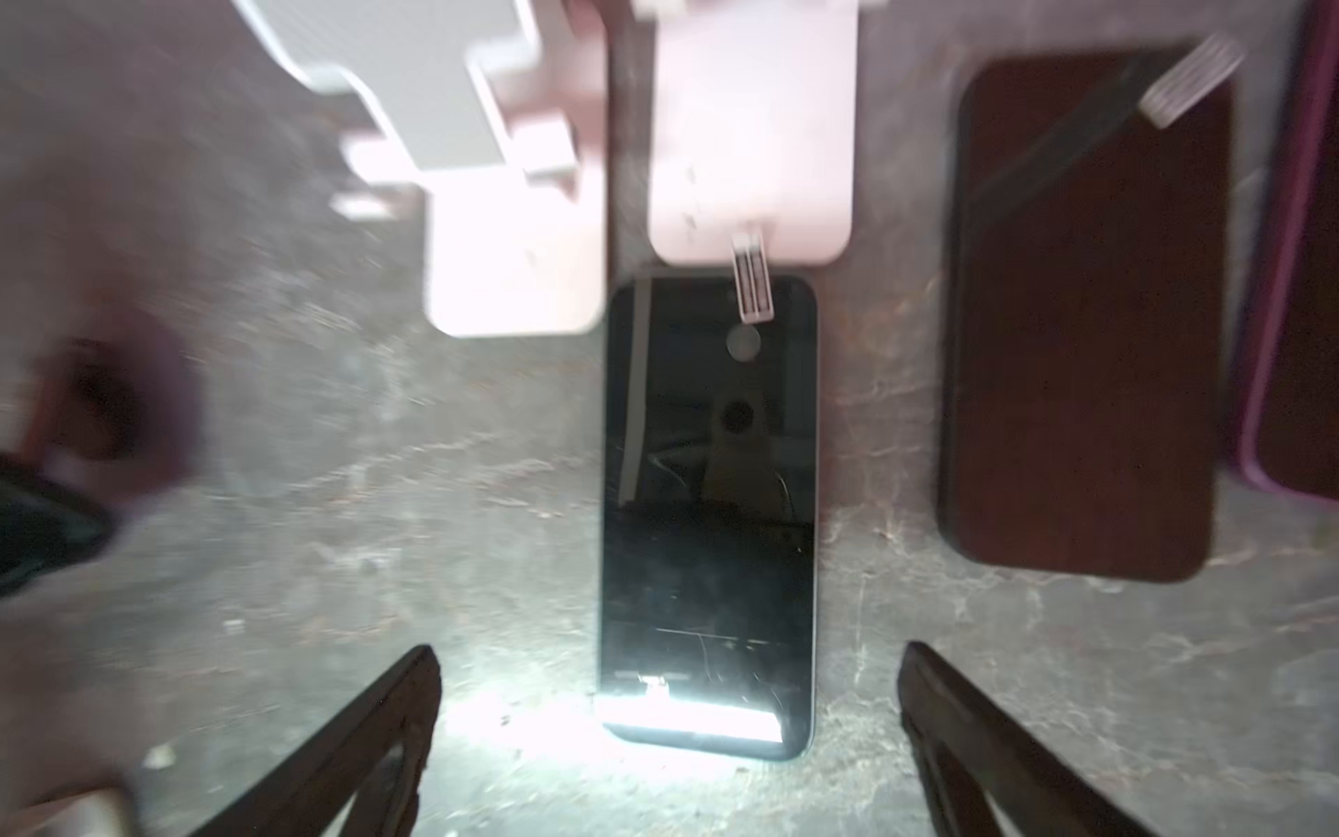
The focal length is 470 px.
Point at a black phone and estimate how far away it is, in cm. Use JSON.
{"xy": [713, 381], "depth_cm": 15.5}
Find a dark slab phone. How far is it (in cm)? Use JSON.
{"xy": [1090, 201], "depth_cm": 14.2}
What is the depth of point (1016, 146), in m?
0.146
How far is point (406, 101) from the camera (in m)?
0.120
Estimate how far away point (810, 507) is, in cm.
14.9
